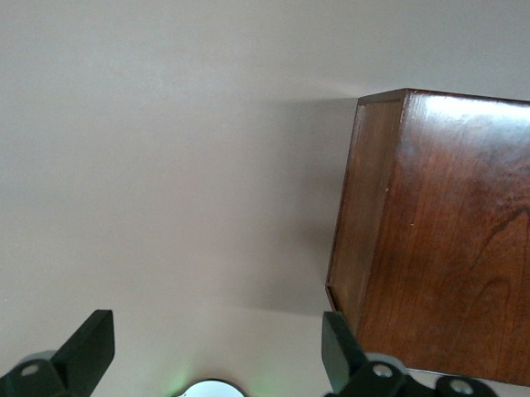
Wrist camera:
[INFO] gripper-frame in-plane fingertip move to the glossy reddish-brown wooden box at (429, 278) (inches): right by 9.4 / down by 2.4
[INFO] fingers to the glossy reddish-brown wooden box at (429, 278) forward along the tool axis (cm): 25.8
